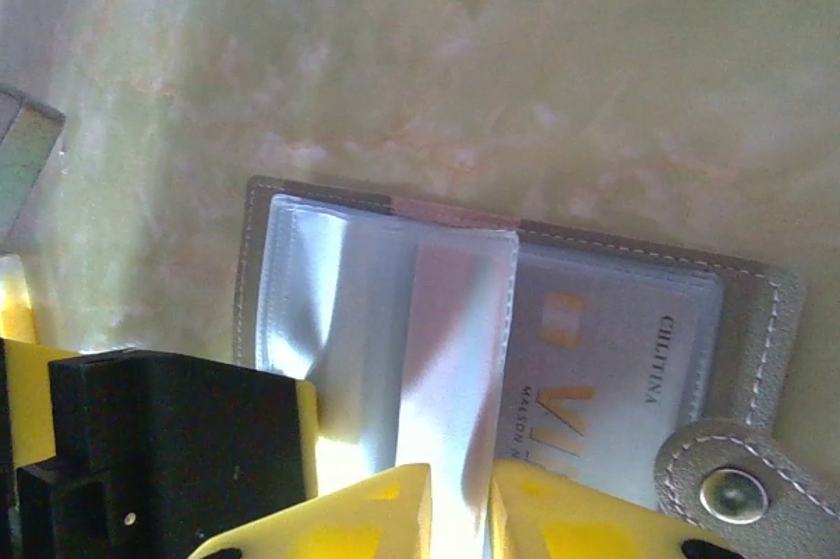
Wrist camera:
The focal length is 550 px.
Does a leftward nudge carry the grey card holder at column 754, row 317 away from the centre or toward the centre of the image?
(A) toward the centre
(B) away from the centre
A
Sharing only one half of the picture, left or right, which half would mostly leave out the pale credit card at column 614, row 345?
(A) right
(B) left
B
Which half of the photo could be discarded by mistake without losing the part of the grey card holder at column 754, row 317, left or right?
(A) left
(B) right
A
